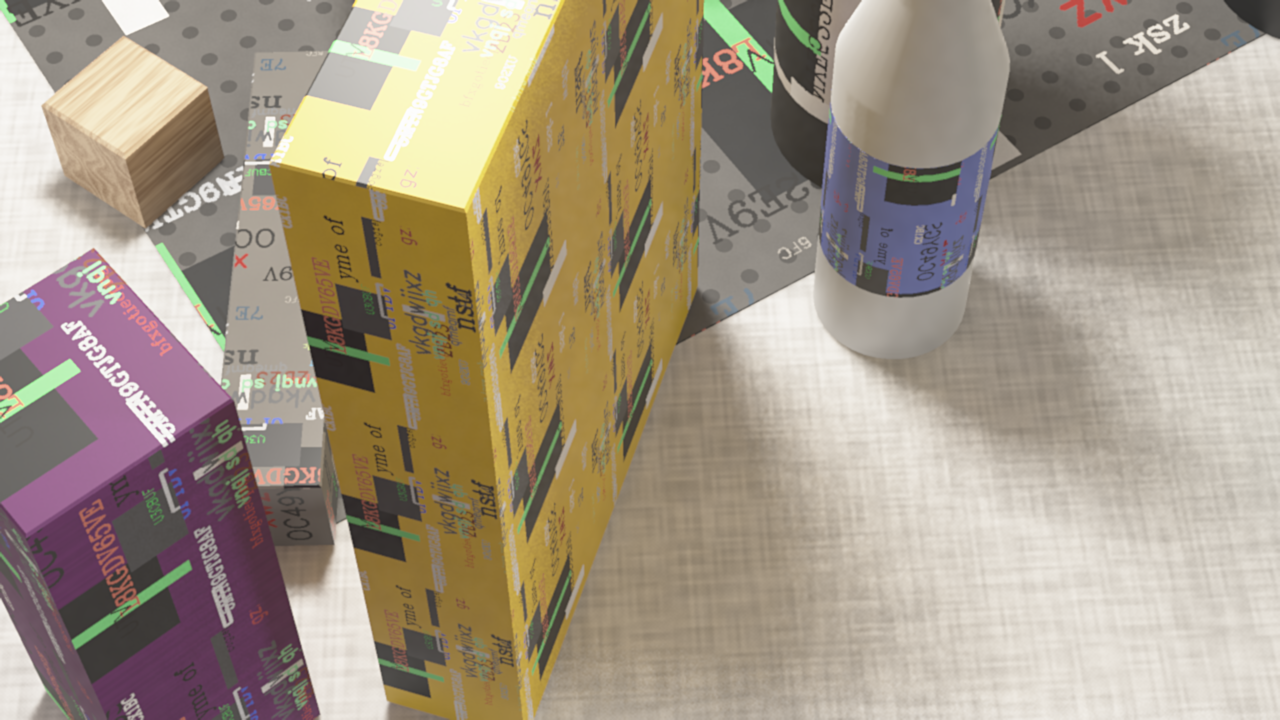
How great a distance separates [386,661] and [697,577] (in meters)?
0.123

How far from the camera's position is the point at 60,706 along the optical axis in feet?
2.591

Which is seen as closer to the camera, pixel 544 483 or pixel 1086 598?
pixel 544 483

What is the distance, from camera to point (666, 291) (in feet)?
2.732

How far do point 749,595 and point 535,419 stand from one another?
0.573ft

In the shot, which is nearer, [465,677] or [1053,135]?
[465,677]

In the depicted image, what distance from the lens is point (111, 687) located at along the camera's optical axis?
0.686 metres

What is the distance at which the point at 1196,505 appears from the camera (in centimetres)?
84.0

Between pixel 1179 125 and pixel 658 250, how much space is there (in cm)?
27.0

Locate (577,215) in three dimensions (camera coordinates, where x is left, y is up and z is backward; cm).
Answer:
(1.8, 4.2, -66.1)

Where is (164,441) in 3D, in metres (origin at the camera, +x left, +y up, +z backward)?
(0.130, -0.022, -0.623)

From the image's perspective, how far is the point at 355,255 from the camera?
1.887 feet

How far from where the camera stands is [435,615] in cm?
72.8

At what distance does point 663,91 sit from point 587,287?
0.079 metres

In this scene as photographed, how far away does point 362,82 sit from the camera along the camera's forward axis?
0.569 m

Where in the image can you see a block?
(134, 131)

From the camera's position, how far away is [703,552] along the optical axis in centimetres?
83.0

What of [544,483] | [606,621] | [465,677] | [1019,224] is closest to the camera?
[544,483]
